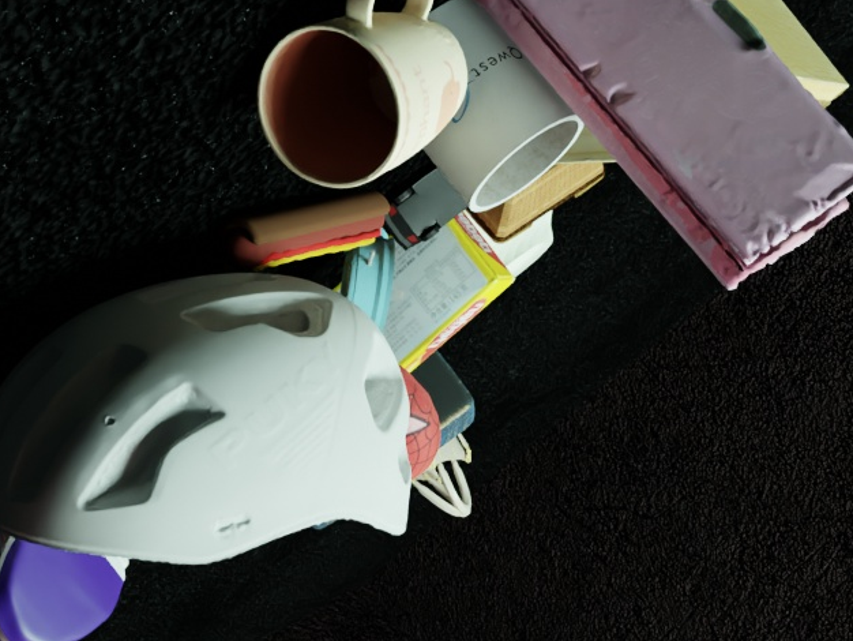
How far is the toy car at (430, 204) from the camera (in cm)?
95.3
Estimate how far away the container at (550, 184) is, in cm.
100.5
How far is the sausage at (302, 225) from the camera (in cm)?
84.9
